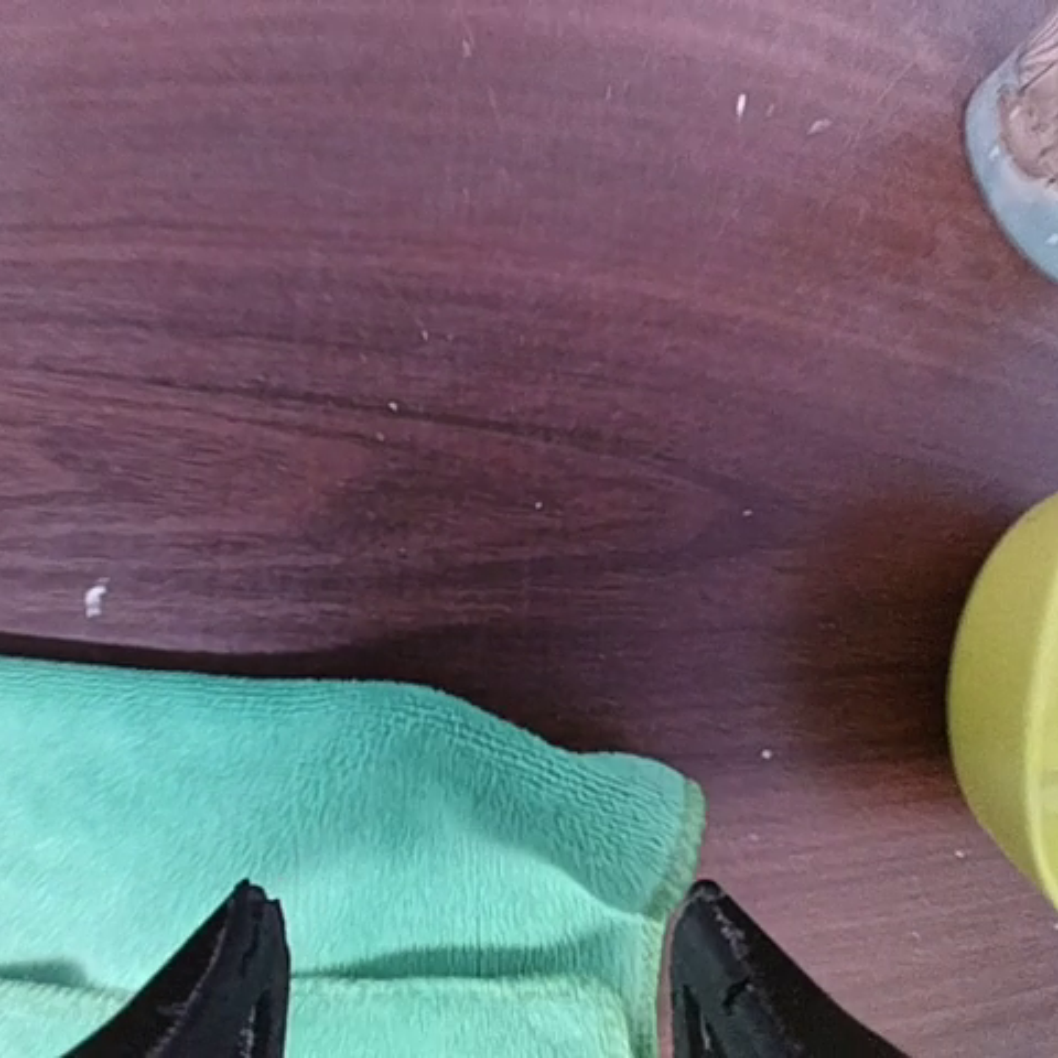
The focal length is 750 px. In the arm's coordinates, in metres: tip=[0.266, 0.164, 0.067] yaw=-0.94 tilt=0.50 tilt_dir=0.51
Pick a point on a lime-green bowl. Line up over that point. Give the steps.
Lime-green bowl: pixel (1054, 611)
Where the gripper would land: (461, 822)
Offset right in the picture ≈ 0.108 m
Offset up in the picture ≈ 0.038 m
Picture right, in the arm's axes = (cos(yaw), sin(yaw)) = (cos(-0.94), sin(-0.94)) = (0.590, -0.808)
Picture up, in the arm's axes = (-sin(yaw), cos(yaw)) = (0.808, 0.590)
Move = offset right × picture right + offset up × picture up = 0.108 × (0.590, -0.808) + 0.038 × (0.808, 0.590) = (0.094, -0.065) m
Goal = tip + move = (0.266, 0.164) + (0.094, -0.065) = (0.360, 0.099) m
Distance to move = √(0.094² + (-0.065)²) = 0.114 m
Lined up to begin with (within 0.02 m)? 0.114 ≥ 0.02, so no
